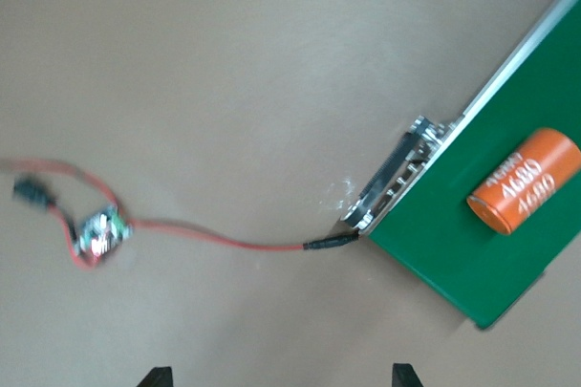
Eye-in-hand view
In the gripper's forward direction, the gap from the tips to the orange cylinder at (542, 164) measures 14 centimeters.
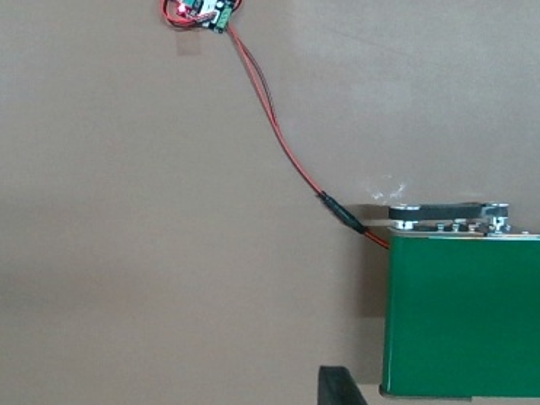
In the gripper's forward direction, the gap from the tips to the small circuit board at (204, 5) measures 39 centimeters.
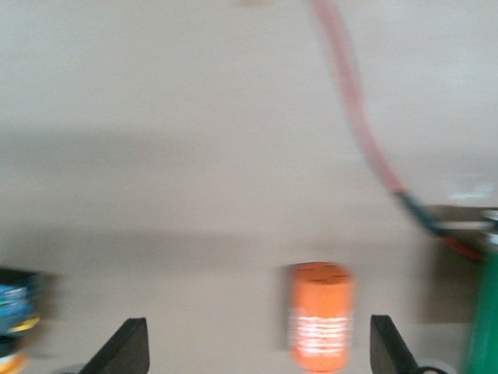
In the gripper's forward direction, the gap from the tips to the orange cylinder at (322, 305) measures 13 centimeters.
